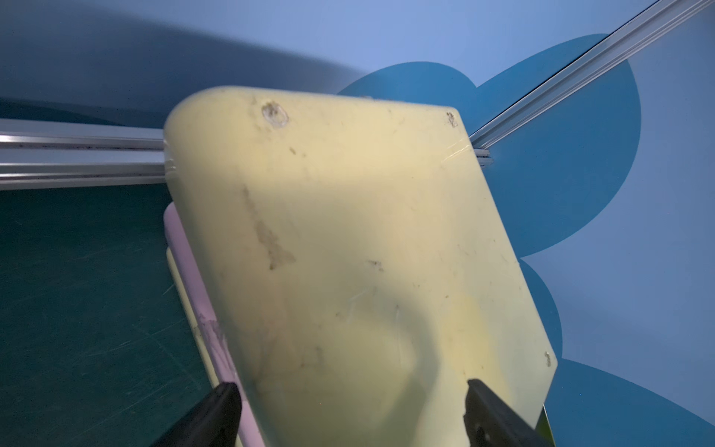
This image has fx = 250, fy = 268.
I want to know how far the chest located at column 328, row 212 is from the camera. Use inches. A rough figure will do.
4
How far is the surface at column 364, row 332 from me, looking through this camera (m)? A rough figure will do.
0.09
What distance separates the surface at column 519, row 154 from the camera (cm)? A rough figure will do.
55
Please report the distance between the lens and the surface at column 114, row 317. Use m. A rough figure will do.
0.23
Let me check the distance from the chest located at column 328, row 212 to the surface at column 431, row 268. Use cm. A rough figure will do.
6
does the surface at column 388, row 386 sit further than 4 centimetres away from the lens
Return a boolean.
True
